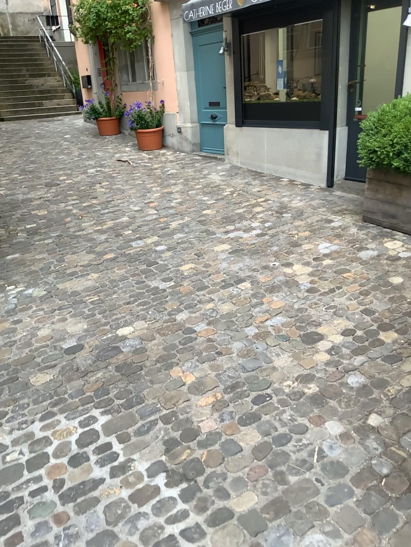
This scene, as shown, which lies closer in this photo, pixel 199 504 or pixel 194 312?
pixel 199 504

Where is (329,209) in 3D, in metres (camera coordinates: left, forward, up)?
(-1.31, 4.75, 0.61)

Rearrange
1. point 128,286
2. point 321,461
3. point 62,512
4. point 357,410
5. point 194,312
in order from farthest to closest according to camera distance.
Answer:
point 128,286, point 194,312, point 357,410, point 321,461, point 62,512

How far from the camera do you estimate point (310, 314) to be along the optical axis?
114 inches

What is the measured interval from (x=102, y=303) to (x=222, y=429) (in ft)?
4.78

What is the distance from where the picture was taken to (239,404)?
2199 millimetres

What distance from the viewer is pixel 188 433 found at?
204 centimetres

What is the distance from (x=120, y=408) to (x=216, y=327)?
2.80ft

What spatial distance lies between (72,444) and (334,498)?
111cm

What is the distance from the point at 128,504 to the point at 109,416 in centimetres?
50

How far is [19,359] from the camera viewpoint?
263 cm

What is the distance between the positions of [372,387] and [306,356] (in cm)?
38

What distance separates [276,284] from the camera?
10.8 ft

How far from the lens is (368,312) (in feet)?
9.47

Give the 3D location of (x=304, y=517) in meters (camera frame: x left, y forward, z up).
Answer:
(-0.36, 1.64, -0.90)

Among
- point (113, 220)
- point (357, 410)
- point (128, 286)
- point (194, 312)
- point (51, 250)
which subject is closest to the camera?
point (357, 410)

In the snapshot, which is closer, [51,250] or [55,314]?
[55,314]

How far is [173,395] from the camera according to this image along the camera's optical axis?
89.8 inches

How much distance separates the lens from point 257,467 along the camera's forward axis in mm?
1854

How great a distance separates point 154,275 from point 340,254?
1522 millimetres

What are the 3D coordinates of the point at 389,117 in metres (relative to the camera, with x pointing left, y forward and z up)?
(-1.55, 3.80, 1.26)

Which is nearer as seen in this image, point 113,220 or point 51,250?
point 51,250

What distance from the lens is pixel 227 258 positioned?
12.3 feet
